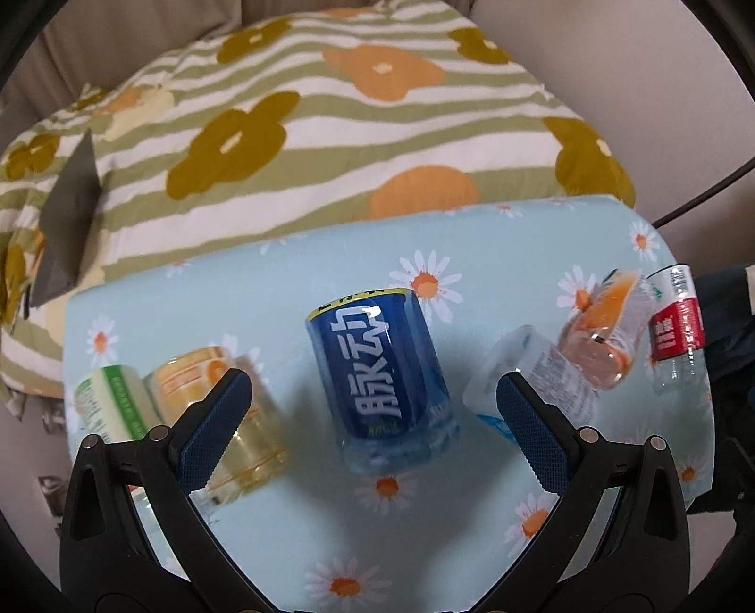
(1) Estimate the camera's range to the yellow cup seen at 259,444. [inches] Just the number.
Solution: 5.1
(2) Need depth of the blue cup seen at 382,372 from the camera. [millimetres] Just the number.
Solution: 124
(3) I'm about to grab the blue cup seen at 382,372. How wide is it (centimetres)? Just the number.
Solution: 5.8
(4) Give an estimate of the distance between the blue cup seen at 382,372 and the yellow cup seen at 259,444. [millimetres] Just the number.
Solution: 78
